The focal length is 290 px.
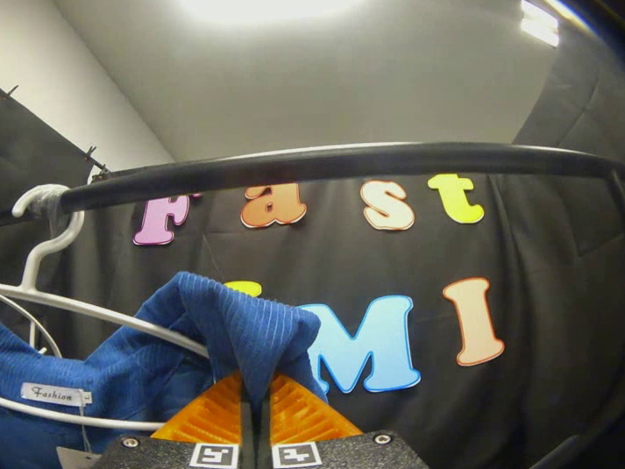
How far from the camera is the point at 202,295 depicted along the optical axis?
0.127 m

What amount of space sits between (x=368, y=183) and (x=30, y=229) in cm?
127.0

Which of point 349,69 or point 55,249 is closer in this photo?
point 55,249

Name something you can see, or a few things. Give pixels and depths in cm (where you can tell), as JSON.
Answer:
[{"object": "rail", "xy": [351, 163], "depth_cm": 12.6}, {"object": "hanger", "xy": [43, 299]}]

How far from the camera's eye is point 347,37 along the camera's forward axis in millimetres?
1531

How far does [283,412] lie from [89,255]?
3.368ft

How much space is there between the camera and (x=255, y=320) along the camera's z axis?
12.3 cm

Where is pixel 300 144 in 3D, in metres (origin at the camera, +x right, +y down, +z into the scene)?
(-0.092, -0.997, 2.614)

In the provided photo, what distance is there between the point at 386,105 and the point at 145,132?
2169 mm

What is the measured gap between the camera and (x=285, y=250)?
33.24 inches

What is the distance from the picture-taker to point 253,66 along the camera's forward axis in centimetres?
172.2

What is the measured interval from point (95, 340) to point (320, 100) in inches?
93.35

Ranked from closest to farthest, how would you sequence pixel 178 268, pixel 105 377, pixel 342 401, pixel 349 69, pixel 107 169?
pixel 105 377 < pixel 342 401 < pixel 178 268 < pixel 107 169 < pixel 349 69

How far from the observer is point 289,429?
0.080 meters

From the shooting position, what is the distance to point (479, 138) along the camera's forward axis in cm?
243.6

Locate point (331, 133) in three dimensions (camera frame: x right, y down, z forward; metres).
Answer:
(0.216, -1.073, 2.504)

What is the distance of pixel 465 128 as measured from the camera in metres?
2.319

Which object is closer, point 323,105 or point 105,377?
point 105,377
